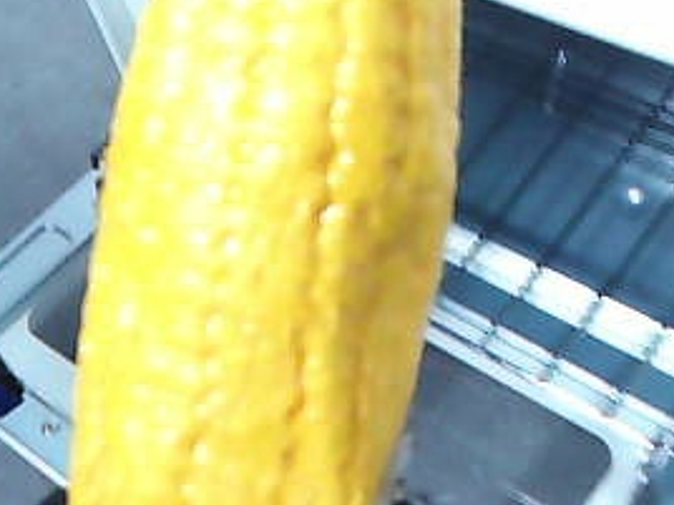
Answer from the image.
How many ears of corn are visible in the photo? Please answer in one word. One
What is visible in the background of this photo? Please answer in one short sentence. An open metallic appliance with a wire rack inside is visible in the background.
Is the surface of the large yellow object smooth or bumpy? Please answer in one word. Bumpy
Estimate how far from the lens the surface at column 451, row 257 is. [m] 0.450
